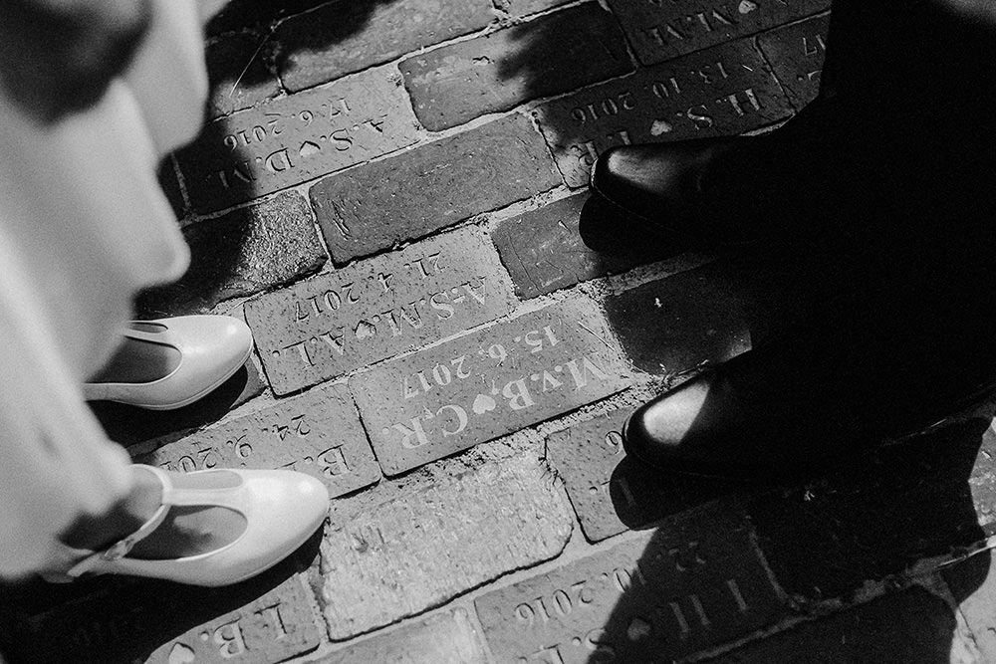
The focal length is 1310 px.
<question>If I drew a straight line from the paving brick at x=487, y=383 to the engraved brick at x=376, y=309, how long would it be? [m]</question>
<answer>roughly 0.116m</answer>
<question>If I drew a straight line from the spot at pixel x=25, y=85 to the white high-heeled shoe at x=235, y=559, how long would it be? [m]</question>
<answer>roughly 0.378m</answer>
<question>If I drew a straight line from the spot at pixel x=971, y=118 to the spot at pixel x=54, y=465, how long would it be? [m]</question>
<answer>roughly 0.625m</answer>
